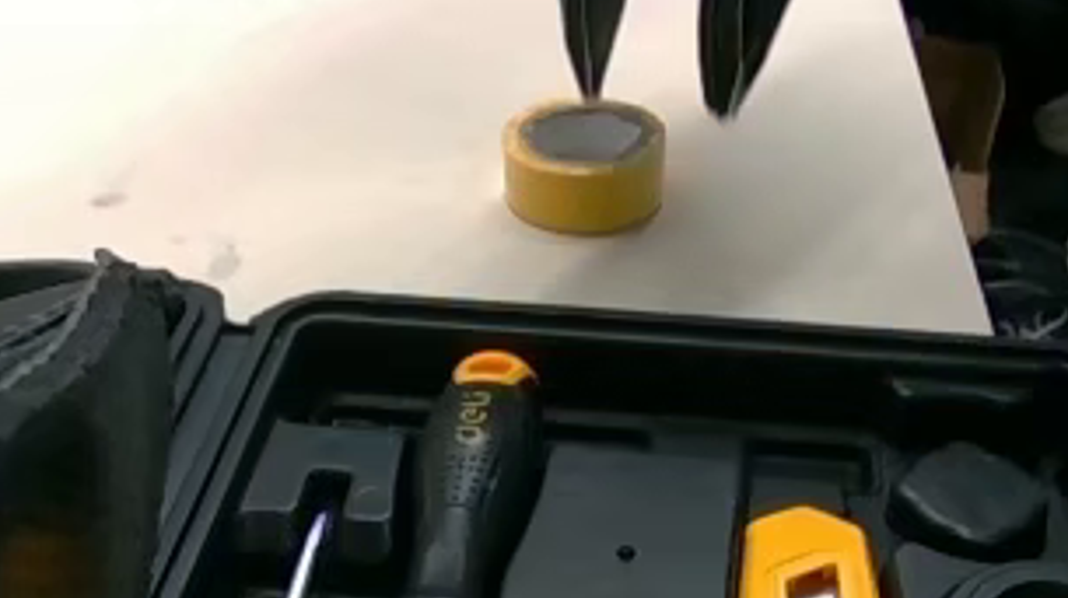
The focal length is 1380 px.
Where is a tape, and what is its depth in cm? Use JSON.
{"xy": [583, 162], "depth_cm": 37.4}
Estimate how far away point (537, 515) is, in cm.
26.1
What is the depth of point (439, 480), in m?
0.26
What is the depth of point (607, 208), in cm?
37.7
